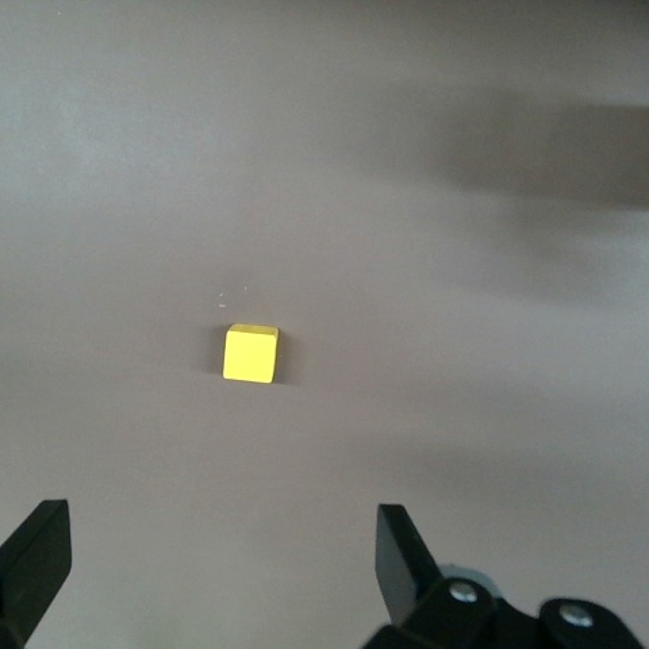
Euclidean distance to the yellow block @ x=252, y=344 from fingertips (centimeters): 35.5
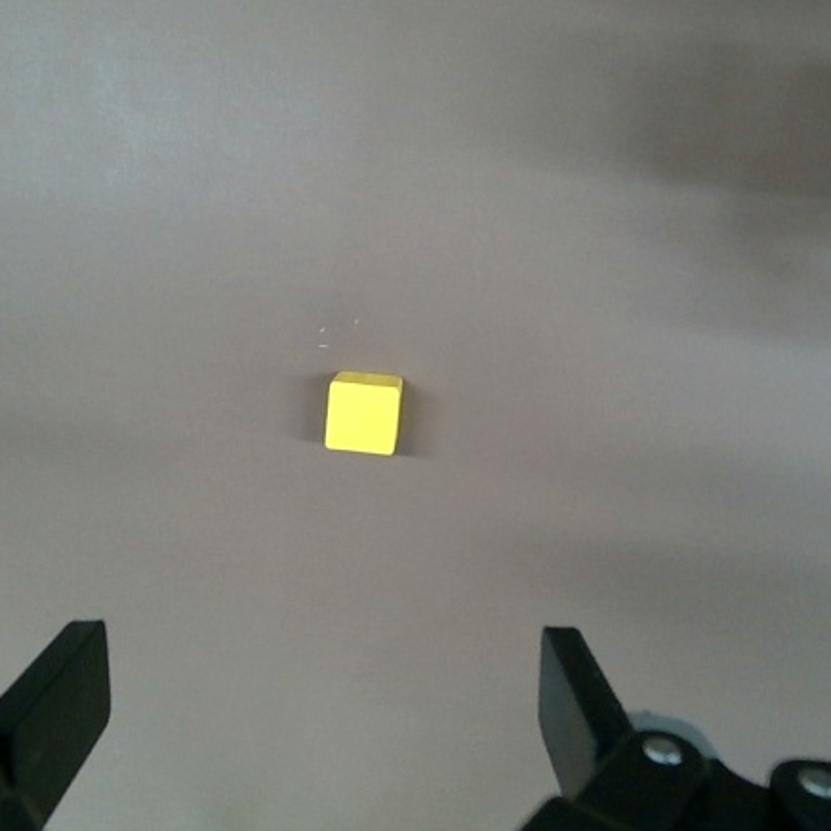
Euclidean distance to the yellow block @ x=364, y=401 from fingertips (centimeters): 35.7
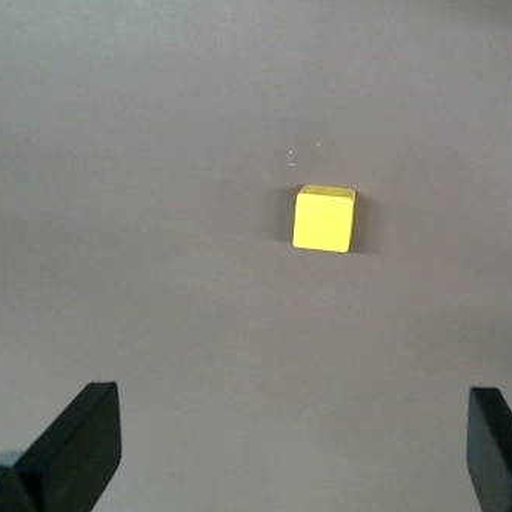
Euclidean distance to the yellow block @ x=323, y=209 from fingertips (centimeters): 35.6
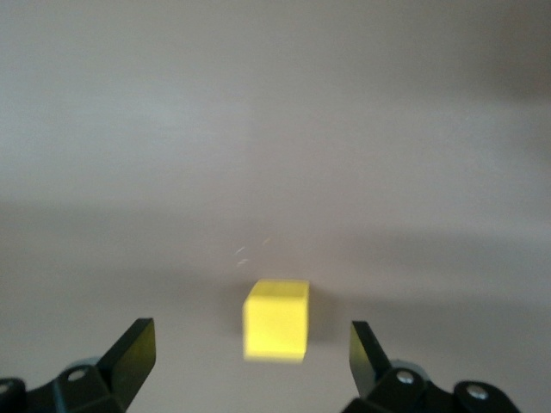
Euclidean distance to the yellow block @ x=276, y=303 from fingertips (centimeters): 10.5
